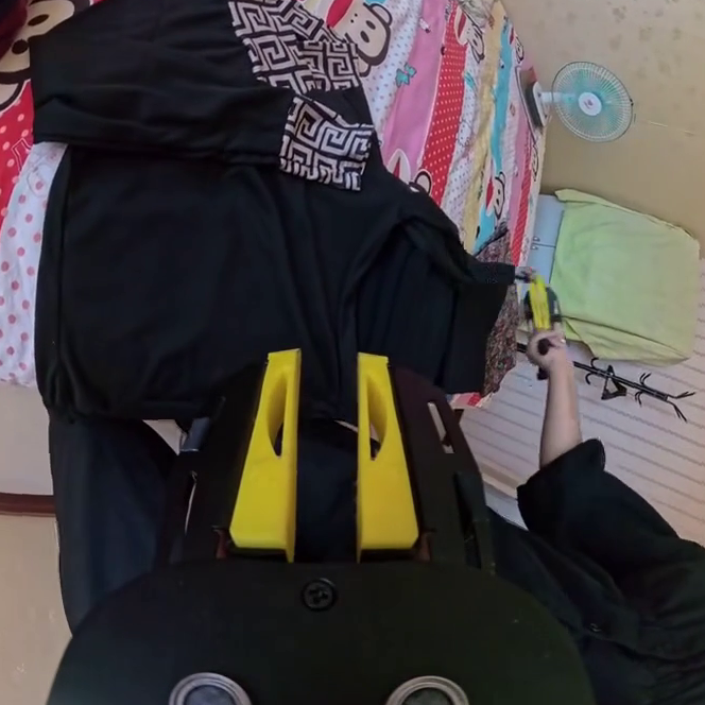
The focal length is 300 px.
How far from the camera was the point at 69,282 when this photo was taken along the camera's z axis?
0.176 meters

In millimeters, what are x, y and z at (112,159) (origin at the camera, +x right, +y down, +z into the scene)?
(-201, -168, 171)

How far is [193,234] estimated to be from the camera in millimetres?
251

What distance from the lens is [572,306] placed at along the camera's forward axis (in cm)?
153.8

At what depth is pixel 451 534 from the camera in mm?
61

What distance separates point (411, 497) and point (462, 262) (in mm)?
511

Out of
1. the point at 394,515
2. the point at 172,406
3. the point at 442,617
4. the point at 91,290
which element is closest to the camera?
the point at 442,617

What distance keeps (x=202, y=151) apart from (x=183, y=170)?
0.026m

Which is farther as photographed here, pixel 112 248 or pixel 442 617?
pixel 112 248

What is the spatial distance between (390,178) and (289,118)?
0.158 meters

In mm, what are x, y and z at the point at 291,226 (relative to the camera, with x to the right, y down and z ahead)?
(-69, -145, 324)

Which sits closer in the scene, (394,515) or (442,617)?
(442,617)

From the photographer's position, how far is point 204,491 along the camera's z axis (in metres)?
0.065

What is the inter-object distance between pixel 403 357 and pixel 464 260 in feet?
0.719

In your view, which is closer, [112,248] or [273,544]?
[273,544]

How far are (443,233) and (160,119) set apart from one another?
38.6 cm

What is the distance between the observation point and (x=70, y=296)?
17.9 cm

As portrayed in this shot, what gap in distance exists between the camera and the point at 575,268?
1.499 metres

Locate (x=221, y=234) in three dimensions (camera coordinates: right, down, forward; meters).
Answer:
(-0.131, -0.121, 0.272)

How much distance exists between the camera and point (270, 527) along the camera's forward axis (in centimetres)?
6.1

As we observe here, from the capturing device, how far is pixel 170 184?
0.722 ft

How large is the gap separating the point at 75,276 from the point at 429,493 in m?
0.291

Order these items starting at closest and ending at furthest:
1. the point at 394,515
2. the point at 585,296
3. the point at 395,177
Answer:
the point at 394,515, the point at 395,177, the point at 585,296
